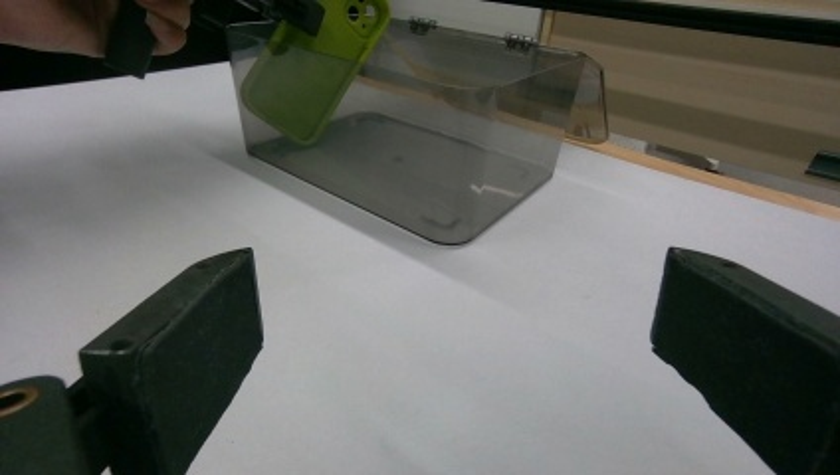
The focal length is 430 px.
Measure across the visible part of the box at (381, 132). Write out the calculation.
True size ≈ 34.7 cm
Endpoints: (244, 132), (605, 132)
Size in pixels = 605 − 244 = 361 px
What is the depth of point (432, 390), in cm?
18.3
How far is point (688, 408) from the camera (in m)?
0.183
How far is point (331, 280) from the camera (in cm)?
23.9
